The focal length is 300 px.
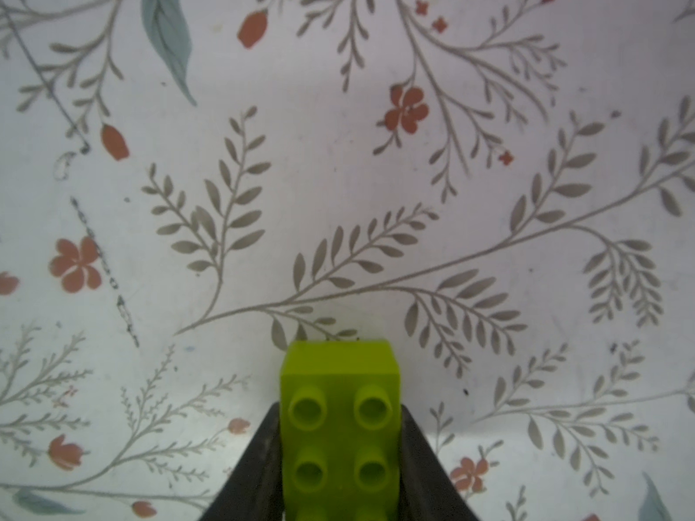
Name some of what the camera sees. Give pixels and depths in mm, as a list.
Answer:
- lime green brick (341, 435): 77 mm

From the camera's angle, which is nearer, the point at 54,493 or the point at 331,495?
the point at 331,495

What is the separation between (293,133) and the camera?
8.7 centimetres

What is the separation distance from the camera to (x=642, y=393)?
0.104 metres

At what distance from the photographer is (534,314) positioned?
0.322 feet

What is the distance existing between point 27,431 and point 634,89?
21.7cm

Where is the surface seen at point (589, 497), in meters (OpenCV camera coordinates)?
(0.086, 0.079, 0.109)

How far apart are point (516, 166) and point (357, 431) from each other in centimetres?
8.5

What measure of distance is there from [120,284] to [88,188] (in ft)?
0.093

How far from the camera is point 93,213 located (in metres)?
0.087

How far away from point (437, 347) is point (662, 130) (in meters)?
0.092

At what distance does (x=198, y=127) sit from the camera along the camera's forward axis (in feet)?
0.281

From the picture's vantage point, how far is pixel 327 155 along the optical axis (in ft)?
0.290

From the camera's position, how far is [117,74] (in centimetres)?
8.2

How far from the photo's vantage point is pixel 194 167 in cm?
8.7

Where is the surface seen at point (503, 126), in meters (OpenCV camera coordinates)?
(0.047, -0.038, 0.089)

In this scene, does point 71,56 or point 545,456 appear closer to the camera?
point 71,56
